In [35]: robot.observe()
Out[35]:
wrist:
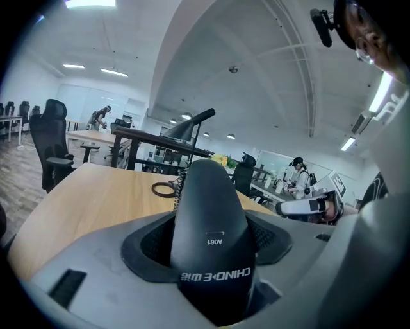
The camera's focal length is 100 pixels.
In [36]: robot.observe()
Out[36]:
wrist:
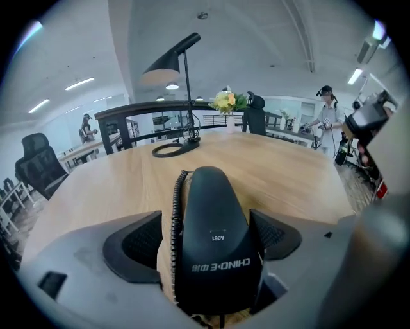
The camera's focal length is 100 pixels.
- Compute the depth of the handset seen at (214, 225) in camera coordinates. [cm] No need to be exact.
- About 8 centimeters.
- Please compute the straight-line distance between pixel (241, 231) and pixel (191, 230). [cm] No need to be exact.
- About 4 centimeters.
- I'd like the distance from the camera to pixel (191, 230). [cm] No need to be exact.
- About 7 centimeters.
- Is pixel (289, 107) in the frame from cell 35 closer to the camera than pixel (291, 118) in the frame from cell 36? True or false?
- False.
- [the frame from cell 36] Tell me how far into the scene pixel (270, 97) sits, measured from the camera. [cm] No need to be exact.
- About 399 centimeters.
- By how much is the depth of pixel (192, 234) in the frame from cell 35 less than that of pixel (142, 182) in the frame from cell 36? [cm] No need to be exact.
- 13 centimeters.
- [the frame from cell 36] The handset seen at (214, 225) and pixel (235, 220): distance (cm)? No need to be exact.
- About 2 centimeters.
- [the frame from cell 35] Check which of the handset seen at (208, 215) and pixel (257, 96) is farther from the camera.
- Pixel (257, 96).
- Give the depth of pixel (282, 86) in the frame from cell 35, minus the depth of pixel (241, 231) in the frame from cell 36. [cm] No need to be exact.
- 173 centimeters.
